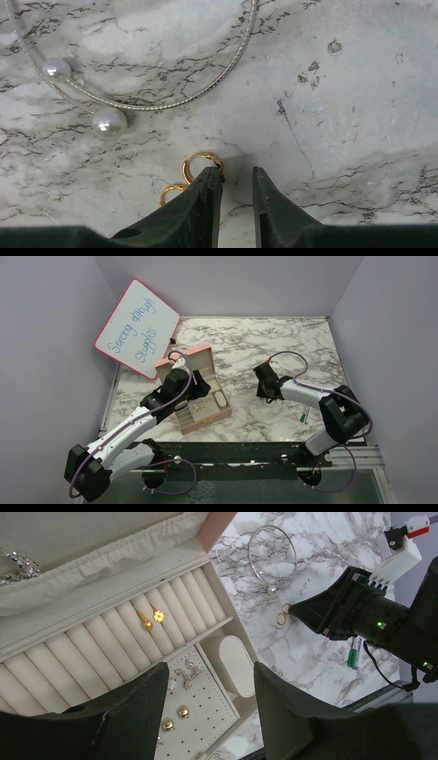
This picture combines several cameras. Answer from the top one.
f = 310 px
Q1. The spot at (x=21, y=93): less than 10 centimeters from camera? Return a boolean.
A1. False

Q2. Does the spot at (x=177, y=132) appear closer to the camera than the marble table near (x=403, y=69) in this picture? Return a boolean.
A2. False

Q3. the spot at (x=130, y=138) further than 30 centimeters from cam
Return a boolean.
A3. False

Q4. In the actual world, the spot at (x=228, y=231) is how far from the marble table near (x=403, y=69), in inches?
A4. About 4.6 inches.

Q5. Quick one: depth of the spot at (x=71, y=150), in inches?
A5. It's about 6.5 inches away.

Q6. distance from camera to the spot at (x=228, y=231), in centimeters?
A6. 16.3 centimeters or so.

